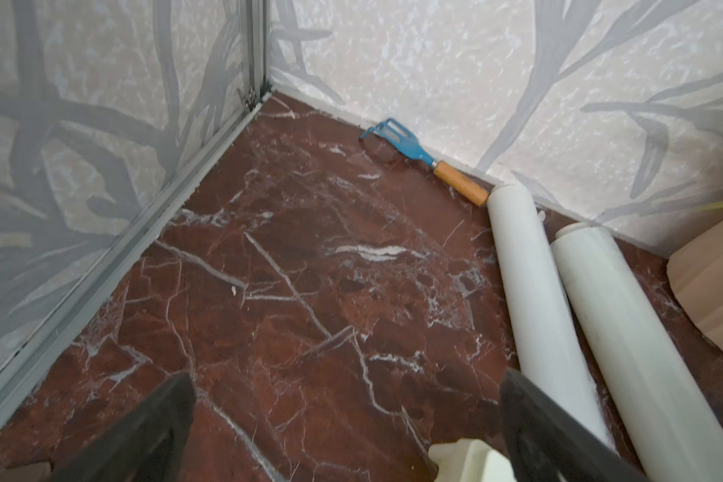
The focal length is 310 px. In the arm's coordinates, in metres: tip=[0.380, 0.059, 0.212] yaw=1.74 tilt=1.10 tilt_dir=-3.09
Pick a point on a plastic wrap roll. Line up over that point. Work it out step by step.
Plastic wrap roll: pixel (688, 457)
Spot straight below the gripper: (286, 426)
Offset right in the picture ≈ 0.333 m
Offset up in the picture ≈ -0.021 m
Picture right, in the arm's axes = (cos(yaw), sin(yaw)) = (cos(1.74), sin(1.74)) = (-0.168, 0.986)
Picture up, in the arm's axes = (-sin(yaw), cos(yaw)) = (-0.986, -0.168)
Move = offset right * picture right + offset up * picture up = 0.333 * (-0.168, 0.986) + (-0.021) * (-0.986, -0.168) = (-0.035, 0.332) m
Target = tip + move = (0.380, 0.059) + (-0.035, 0.332) = (0.345, 0.391) m
Distance to move = sqrt((-0.035)^2 + 0.332^2) = 0.334 m
Lined up before the move (within 0.02 m)? 0.334 >= 0.02, so no
